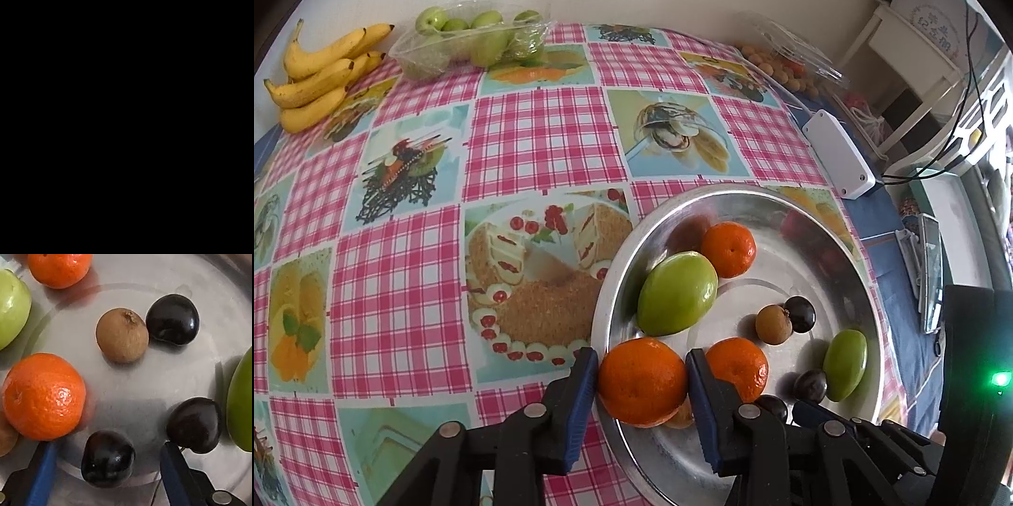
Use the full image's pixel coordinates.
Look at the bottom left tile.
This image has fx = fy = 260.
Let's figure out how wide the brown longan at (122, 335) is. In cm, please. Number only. 2.4
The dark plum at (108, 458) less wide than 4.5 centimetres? yep
